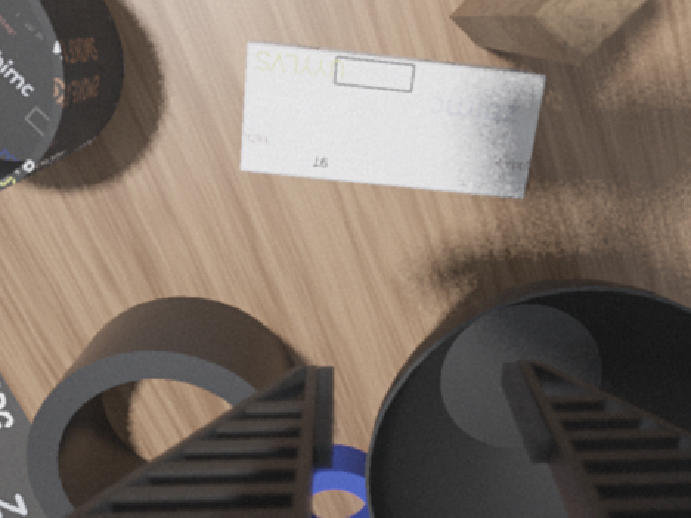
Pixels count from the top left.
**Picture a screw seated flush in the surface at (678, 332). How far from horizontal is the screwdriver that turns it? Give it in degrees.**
26

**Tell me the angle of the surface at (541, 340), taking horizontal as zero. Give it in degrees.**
0

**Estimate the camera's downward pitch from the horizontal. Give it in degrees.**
70

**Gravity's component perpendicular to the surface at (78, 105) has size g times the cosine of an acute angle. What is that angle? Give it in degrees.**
90

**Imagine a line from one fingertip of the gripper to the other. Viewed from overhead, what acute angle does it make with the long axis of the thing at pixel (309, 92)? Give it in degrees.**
7

